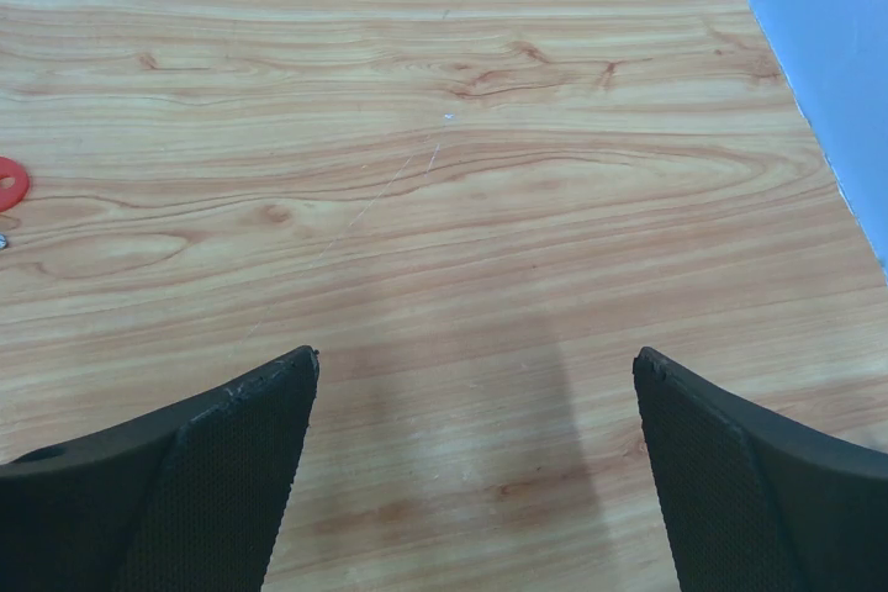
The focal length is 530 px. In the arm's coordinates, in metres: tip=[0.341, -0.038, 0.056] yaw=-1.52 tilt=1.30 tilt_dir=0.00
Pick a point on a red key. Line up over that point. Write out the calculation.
Red key: at (16, 184)
Going straight down, the gripper lands at: (455, 395)
Offset right in the picture ≈ -0.154 m
Offset up in the picture ≈ 0.063 m
Picture right, in the arm's axes = (cos(yaw), sin(yaw)) = (cos(-1.52), sin(-1.52)) = (0.051, -0.999)
Picture up, in the arm's axes = (-sin(yaw), cos(yaw)) = (0.999, 0.051)
Move = offset right × picture right + offset up × picture up = -0.154 × (0.051, -0.999) + 0.063 × (0.999, 0.051) = (0.055, 0.157) m
New position = tip + move = (0.341, -0.038) + (0.055, 0.157) = (0.396, 0.119) m
Length of the move = √(0.055² + 0.157²) = 0.166 m
Lined up before the move (within 0.02 m)? 0.166 ≥ 0.02, so no
